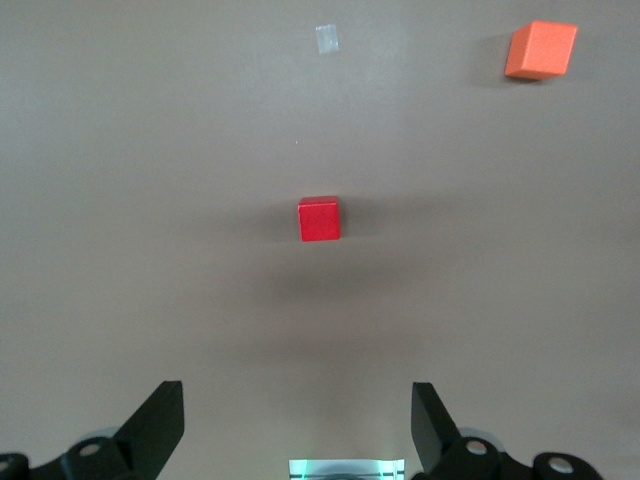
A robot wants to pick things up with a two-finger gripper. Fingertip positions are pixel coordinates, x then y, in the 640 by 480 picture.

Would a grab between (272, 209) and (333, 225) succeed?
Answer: No

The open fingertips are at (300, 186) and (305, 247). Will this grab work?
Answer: Yes

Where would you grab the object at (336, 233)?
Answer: [[293, 218], [347, 215]]

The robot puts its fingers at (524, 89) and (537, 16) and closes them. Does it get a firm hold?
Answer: Yes

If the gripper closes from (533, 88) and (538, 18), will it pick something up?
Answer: Yes

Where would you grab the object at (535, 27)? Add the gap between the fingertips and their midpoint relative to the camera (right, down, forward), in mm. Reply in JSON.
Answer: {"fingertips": [[512, 22], [558, 81]], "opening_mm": 89, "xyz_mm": [249, -224, 449]}

